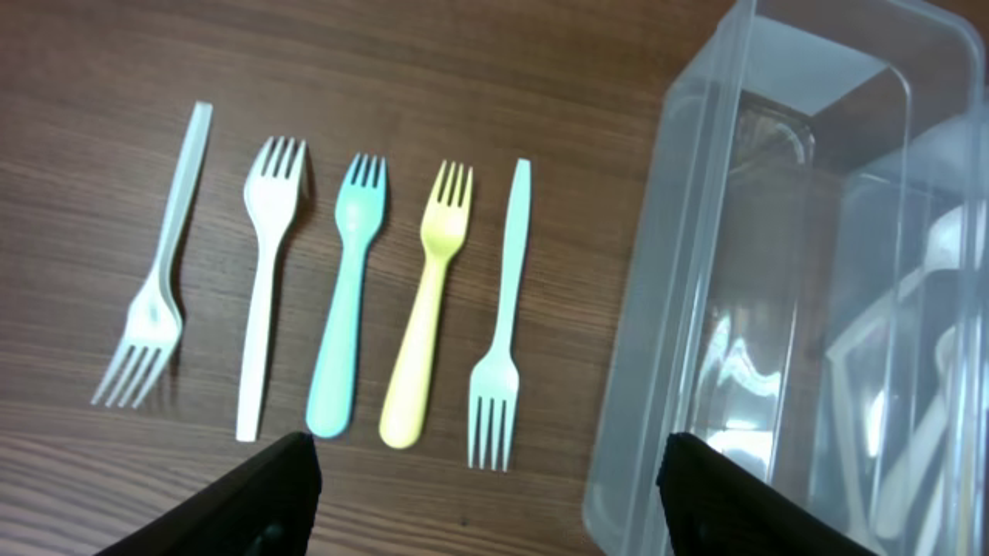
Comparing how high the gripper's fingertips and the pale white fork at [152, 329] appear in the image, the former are lower.
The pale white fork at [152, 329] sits 23.7 cm from the gripper's fingertips.
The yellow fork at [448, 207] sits 21.2 cm from the gripper's fingertips.
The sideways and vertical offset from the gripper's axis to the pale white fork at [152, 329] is 17.5 cm left and 6.3 cm down.
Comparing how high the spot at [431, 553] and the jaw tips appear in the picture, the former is lower.
